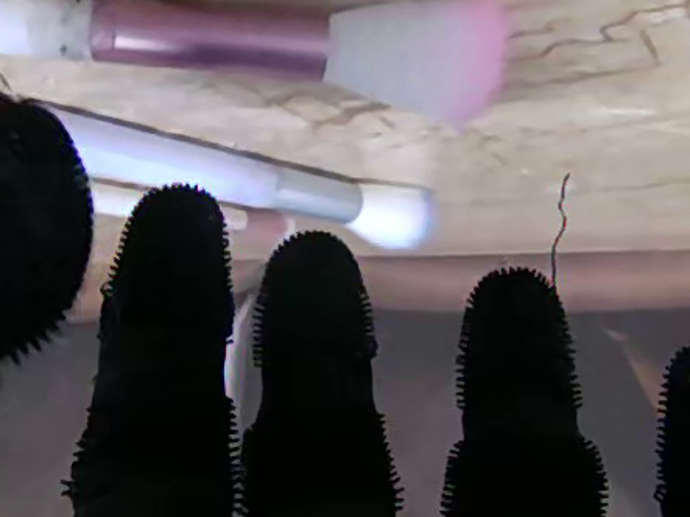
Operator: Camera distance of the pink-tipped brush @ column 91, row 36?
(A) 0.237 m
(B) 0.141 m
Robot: B
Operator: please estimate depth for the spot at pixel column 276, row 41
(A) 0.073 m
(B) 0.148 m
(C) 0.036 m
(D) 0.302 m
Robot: B
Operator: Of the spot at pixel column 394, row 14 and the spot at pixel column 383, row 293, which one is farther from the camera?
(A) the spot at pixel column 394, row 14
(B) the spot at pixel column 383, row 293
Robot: B
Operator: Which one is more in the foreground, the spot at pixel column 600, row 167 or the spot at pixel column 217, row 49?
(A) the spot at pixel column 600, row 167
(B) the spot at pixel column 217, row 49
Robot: B
